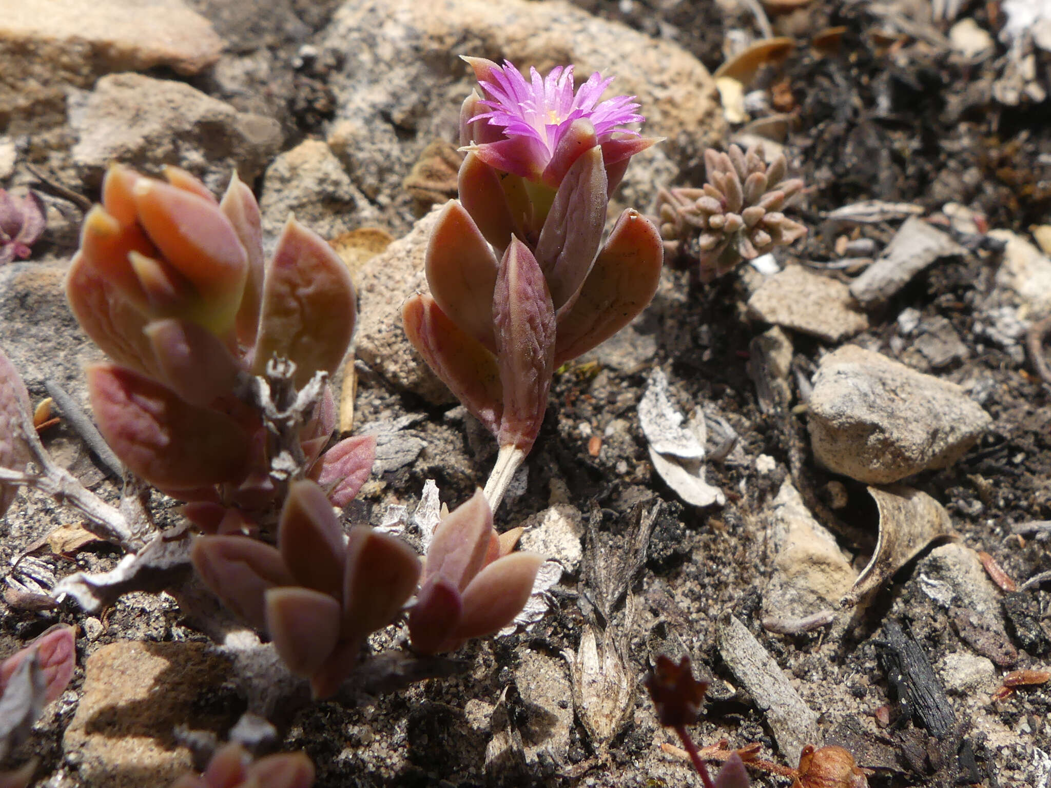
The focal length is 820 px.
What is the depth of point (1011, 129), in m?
0.194
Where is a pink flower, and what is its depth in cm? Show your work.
Pixel: (548, 121)
Endpoints: (464, 108), (655, 140)
Span in pixels = sqrt((655 - 464)**2 + (140 - 108)**2) = 194 px
Physical span ~ 2.6 cm
Depth = focal length * physical span / span in pixels = 820 * 2.6 / 194 = 11.0 cm
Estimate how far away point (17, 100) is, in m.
0.151
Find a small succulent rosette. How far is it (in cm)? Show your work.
Pixel: (530, 247)
Endpoints: (489, 499), (567, 67)
Span in pixels = sqrt((567 - 489)**2 + (499 - 67)**2) = 439 px
Physical span ~ 5.9 cm
Depth = focal length * physical span / span in pixels = 820 * 5.9 / 439 = 11.0 cm
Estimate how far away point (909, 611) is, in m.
0.127
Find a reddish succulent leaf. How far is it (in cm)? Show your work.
Pixel: (522, 346)
Endpoints: (520, 241), (524, 451)
Span in pixels = sqrt((524 - 520)**2 + (451 - 241)**2) = 210 px
Physical span ~ 2.8 cm
Depth = focal length * physical span / span in pixels = 820 * 2.8 / 210 = 10.9 cm
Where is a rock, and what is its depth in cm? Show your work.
Pixel: (168, 130)
Endpoints: (70, 116), (277, 147)
Span in pixels = sqrt((277 - 70)**2 + (147 - 116)**2) = 209 px
Physical span ~ 4.0 cm
Depth = focal length * physical span / span in pixels = 820 * 4.0 / 209 = 15.7 cm
